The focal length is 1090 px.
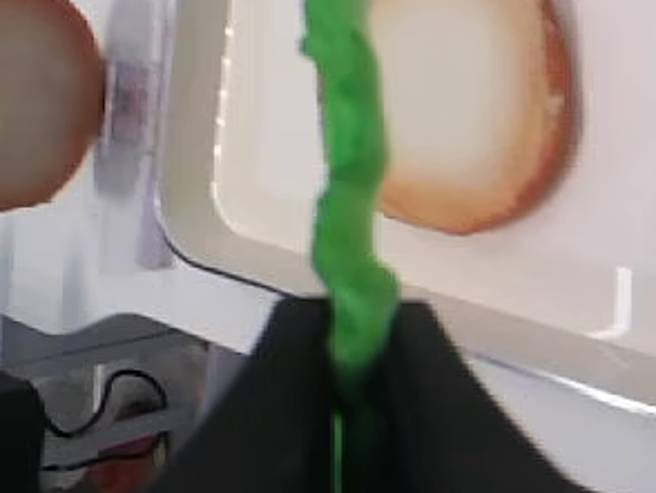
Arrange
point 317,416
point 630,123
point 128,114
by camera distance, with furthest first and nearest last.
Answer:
point 128,114
point 630,123
point 317,416

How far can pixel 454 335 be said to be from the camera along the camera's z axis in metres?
0.360

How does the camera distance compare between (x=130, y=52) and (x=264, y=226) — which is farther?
(x=130, y=52)

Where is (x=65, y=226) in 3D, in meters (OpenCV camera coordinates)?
(-0.120, -0.010, 0.502)

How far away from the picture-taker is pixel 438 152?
0.356m

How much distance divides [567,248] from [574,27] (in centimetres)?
7.1

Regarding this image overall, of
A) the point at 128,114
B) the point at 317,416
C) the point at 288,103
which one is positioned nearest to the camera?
the point at 317,416

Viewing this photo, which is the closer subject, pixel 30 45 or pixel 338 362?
pixel 338 362

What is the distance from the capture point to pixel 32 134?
1.446ft

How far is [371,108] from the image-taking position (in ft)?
0.383

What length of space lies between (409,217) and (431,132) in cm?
3.0

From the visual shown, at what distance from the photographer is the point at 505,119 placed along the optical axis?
341 mm

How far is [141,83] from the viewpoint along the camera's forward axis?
18.06 inches

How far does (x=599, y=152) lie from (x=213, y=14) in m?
0.168

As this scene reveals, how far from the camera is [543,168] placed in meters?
0.337

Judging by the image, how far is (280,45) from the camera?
418mm

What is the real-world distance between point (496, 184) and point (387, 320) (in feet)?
0.787

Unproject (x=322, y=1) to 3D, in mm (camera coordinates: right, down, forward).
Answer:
(-1, -27, 119)

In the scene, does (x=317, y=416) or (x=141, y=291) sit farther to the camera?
(x=141, y=291)

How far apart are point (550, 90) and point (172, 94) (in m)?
0.157

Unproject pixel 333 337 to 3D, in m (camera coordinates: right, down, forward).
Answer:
(0.001, 0.009, 0.108)

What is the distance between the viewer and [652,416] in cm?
31.7

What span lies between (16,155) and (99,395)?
1.063 metres
